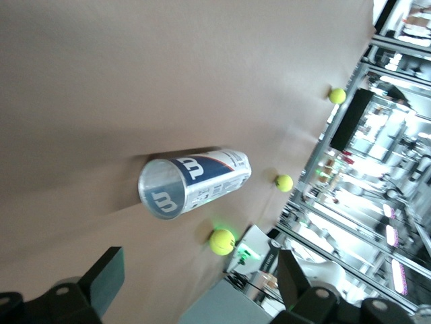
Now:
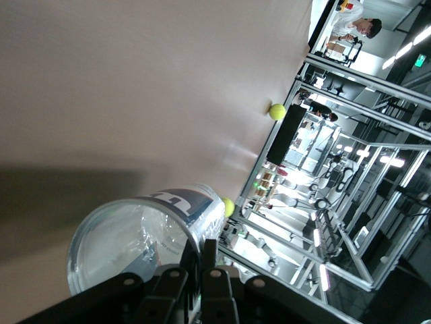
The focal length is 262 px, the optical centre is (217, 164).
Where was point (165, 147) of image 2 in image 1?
[238, 121]
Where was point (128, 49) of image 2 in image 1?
[222, 57]
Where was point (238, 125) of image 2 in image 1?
[296, 108]
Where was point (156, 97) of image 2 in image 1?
[235, 85]
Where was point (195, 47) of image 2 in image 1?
[260, 49]
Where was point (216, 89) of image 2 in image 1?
[276, 77]
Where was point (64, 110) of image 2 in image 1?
[191, 93]
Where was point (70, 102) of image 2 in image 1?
[194, 89]
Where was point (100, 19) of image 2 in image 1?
[210, 43]
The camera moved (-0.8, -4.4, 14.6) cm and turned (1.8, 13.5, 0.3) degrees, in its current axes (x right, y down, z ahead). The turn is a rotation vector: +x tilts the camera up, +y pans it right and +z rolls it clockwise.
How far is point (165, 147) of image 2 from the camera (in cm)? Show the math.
In image 1: (238, 121)
Lens distortion: small
Corrected for the turn = (238, 121) rotated by (-1.8, -13.5, -0.3) degrees = (176, 129)
Parallax in y = 129 - 147 = -18 px
Pixels from centre = 129 - 164 = -35 px
Depth = (focal length · move down - pixels from centre · move ahead) / parallax = (262 · (-4.4) - (-35) · 14.6) / (-18) = (-1152.8 - (-511)) / (-18) = -641.8 / (-18) = 35.7 cm
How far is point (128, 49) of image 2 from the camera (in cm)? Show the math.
In image 1: (222, 57)
Lens distortion: small
Corrected for the turn = (222, 57) rotated by (-1.8, -13.5, -0.3) degrees = (159, 64)
Parallax in x = 159 - 128 = 31 px
Pixels from centre = 159 - 217 = -58 px
Depth = (focal length · move right - pixels from centre · move ahead) / parallax = (262 · (-0.8) - (-58) · 14.6) / 31 = (-209.6 - (-846.8)) / 31 = 637.2 / 31 = 20.6 cm
